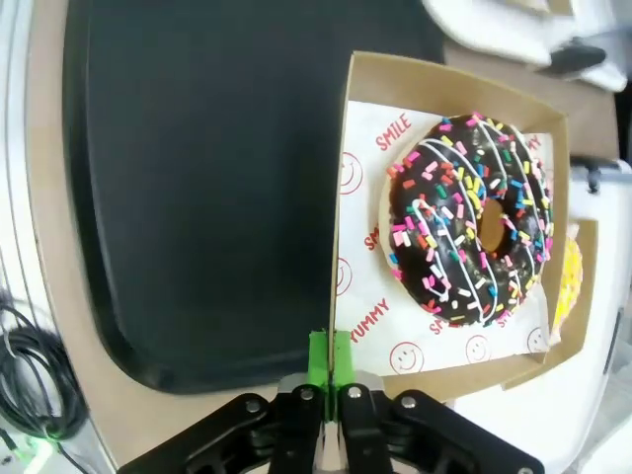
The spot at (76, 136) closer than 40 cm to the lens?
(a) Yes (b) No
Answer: a
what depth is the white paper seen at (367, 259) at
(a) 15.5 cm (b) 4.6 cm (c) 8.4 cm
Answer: a
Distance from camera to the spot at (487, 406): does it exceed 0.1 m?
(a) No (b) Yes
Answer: b
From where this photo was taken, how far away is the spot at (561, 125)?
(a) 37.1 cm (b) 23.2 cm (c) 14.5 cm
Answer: c
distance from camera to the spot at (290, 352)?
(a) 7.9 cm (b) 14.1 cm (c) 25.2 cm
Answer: c
